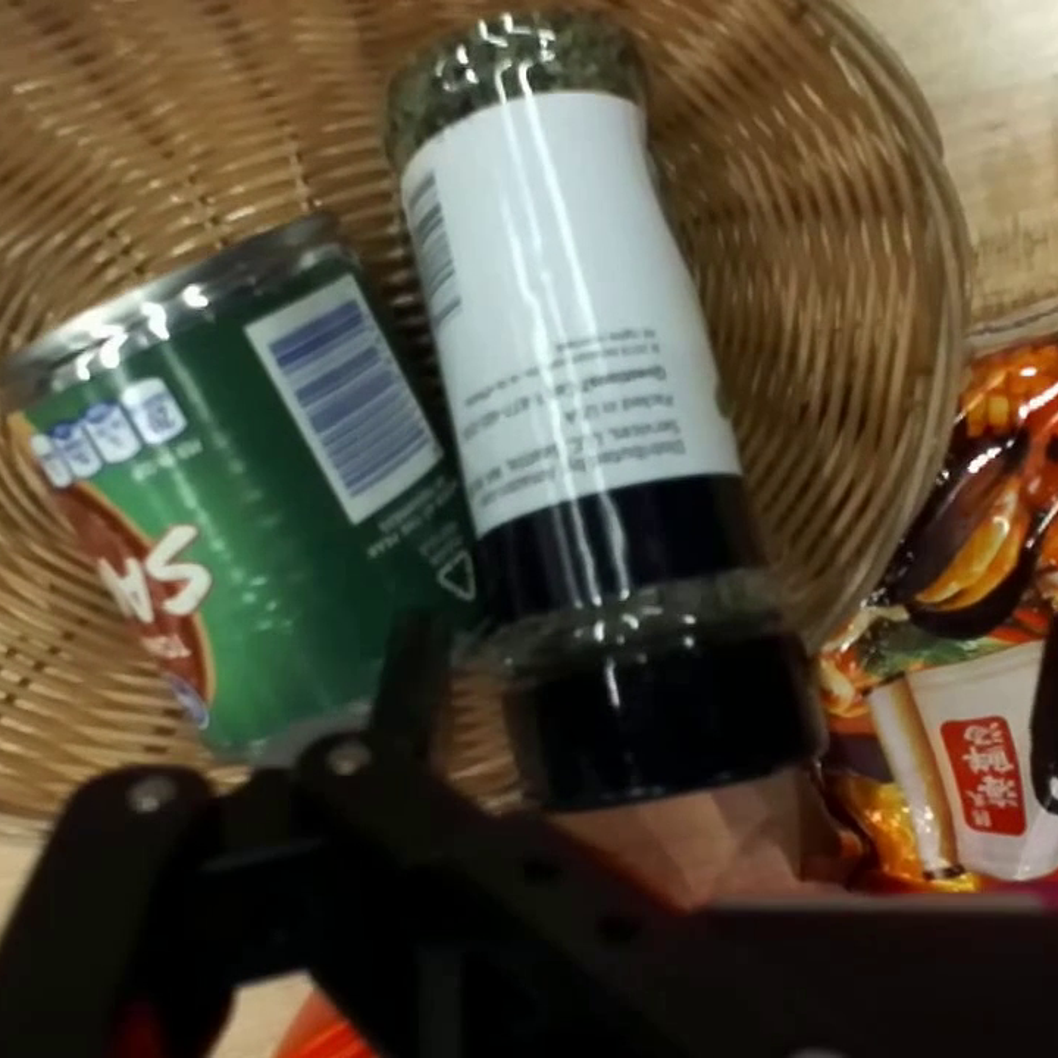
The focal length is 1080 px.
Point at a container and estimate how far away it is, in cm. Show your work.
Position in the image: (648, 651)
Edges: (456, 436), (716, 375)
Span in pixels = √((716 - 456)² + (436 - 375)²) = 267 px
Physical span ≈ 4.1 cm
Distance = focal length × physical span / span in pixels = 1080 × 4.1 / 267 = 16.6 cm
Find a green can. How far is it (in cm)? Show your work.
Position in the image: (225, 428)
Edges: (100, 577), (428, 410)
Span in pixels = √((428 - 100)² + (577 - 410)²) = 368 px
Physical span ≈ 5.8 cm
Distance = focal length × physical span / span in pixels = 1080 × 5.8 / 368 = 17.0 cm
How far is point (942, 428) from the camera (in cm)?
18.5
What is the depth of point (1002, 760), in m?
0.226
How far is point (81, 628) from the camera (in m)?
0.236
